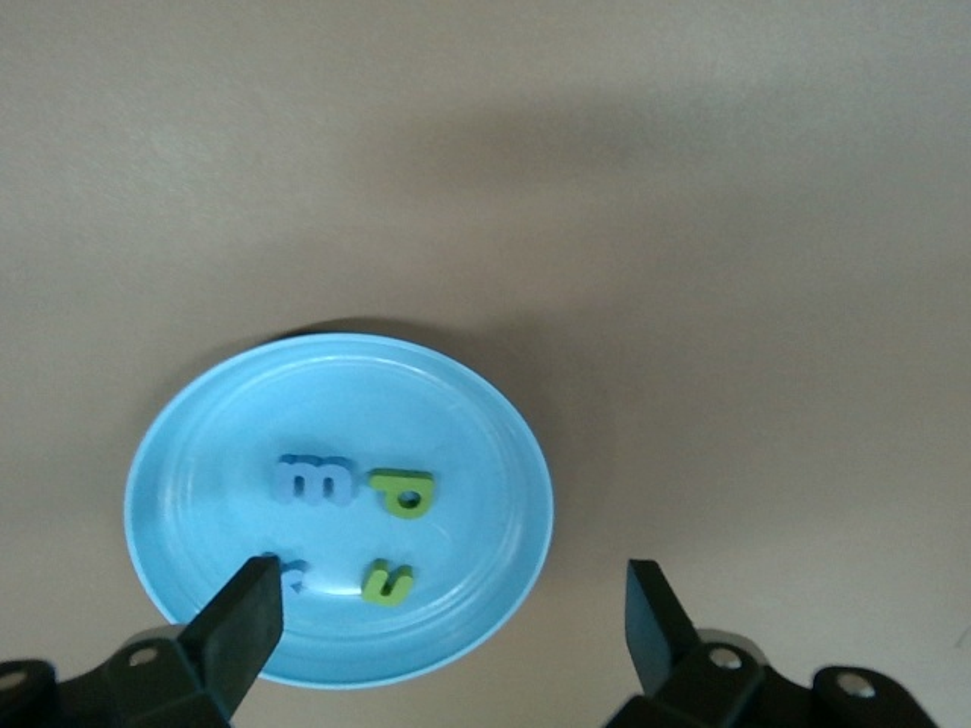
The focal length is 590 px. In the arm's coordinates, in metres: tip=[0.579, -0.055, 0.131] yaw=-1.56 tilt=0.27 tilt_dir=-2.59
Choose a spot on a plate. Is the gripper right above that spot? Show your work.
Plate: at (184, 455)
Spot straight below the gripper: (430, 413)
Error right in the picture ≈ -0.116 m
Error up in the picture ≈ -0.011 m
Picture right, in the arm's axes = (cos(yaw), sin(yaw)) = (cos(-1.56), sin(-1.56)) = (0.011, -1.000)
Picture up, in the arm's axes = (-sin(yaw), cos(yaw)) = (1.000, 0.011)
Move = error right × picture right + error up × picture up = -0.116 × (0.011, -1.000) + (-0.011) × (1.000, 0.011) = (-0.012, 0.116) m
New position = tip + move = (0.579, -0.055) + (-0.012, 0.116) = (0.567, 0.061) m
Distance to move = √((-0.012)² + 0.116²) = 0.117 m
Lined up (within 0.02 m)? 0.117 ≥ 0.02, so no
